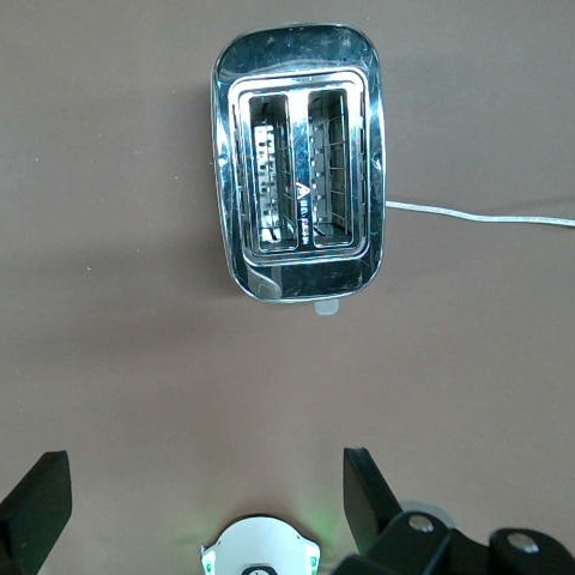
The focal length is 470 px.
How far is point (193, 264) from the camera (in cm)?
62.8
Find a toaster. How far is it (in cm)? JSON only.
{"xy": [298, 161], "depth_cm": 42.4}
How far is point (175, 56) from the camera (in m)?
0.563
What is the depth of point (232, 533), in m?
0.719
